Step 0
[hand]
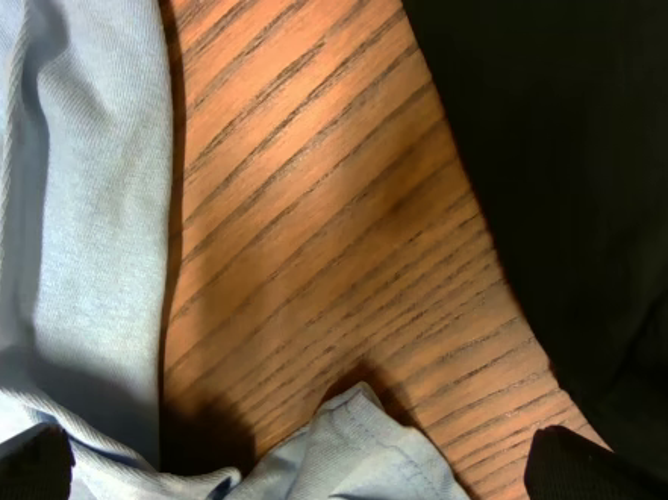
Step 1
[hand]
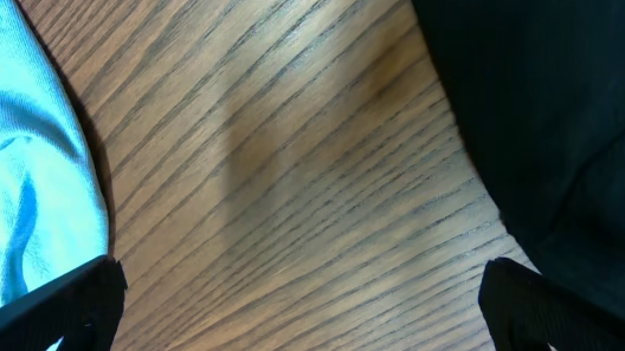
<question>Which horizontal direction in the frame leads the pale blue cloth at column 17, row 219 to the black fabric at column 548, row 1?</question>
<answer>right</answer>
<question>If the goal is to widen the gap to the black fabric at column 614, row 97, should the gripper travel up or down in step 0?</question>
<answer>down</answer>
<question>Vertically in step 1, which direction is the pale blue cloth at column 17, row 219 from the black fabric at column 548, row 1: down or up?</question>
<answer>down</answer>
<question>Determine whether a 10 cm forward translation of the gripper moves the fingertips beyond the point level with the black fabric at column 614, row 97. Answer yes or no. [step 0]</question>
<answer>yes</answer>
